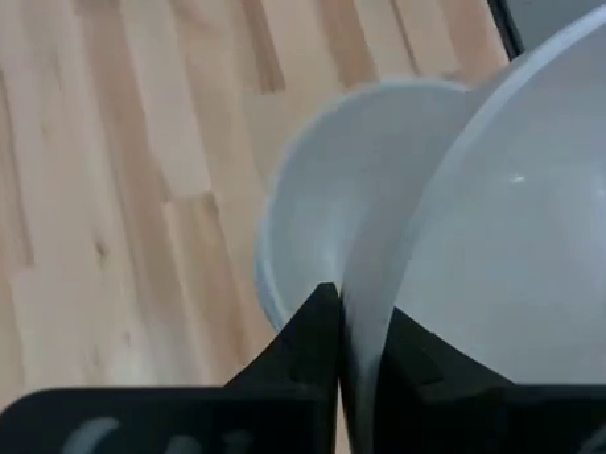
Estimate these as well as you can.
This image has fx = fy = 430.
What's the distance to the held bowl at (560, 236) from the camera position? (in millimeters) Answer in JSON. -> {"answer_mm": 137}
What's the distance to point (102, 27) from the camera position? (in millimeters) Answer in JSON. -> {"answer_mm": 390}
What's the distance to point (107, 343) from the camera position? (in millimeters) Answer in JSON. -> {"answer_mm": 342}
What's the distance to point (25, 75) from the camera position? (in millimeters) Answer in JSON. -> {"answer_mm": 374}
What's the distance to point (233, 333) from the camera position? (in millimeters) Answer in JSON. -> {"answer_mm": 354}
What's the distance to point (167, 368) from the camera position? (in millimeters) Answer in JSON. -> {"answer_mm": 344}
